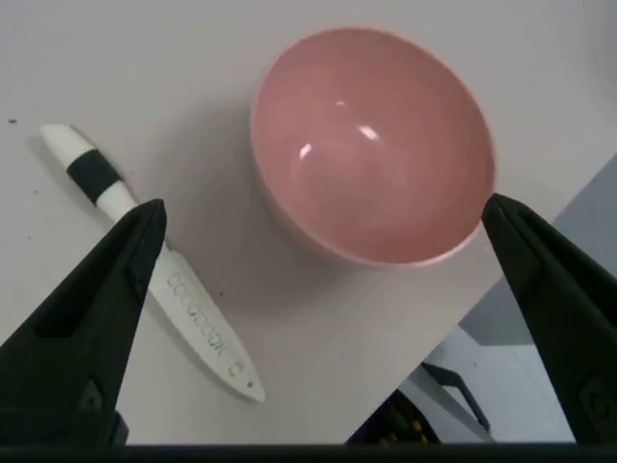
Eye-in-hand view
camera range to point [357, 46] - 0.268 meters
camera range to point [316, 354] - 0.267 meters
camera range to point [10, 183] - 0.253 meters
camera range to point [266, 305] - 0.269 meters
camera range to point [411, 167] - 0.300 meters
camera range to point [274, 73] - 0.244 meters
